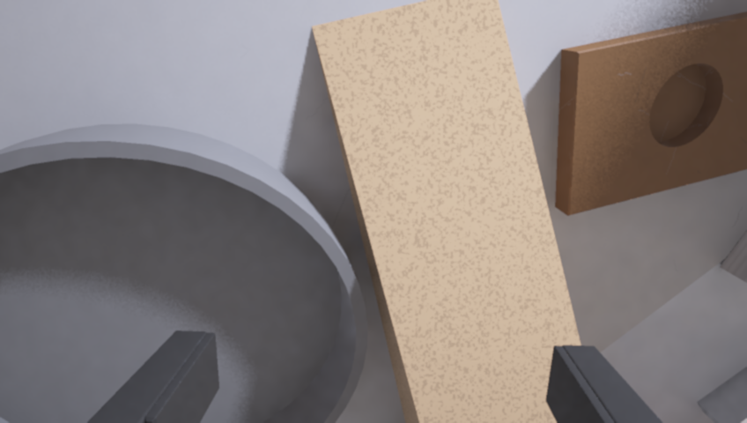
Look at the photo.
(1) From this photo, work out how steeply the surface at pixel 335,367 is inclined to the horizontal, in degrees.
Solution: 85
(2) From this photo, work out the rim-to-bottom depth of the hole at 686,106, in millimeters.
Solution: 7
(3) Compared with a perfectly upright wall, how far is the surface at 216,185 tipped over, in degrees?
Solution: 90
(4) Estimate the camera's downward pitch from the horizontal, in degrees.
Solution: 62
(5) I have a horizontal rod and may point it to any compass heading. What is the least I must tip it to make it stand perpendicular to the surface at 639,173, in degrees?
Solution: 90
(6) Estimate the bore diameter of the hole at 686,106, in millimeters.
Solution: 29
